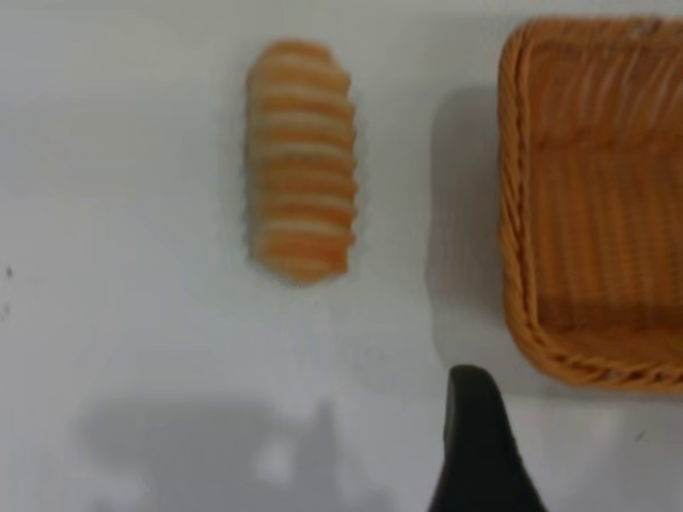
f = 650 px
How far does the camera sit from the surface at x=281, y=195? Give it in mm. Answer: 350 millimeters from the camera.
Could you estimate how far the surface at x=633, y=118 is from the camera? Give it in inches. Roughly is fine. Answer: Maybe 17 inches.
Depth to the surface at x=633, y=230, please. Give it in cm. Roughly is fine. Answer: Looks like 42 centimeters.
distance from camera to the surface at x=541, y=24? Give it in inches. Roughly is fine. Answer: Roughly 14 inches.
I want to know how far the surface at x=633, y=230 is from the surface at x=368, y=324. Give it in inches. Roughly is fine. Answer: Around 7 inches.
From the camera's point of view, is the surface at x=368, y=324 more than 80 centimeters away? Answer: no
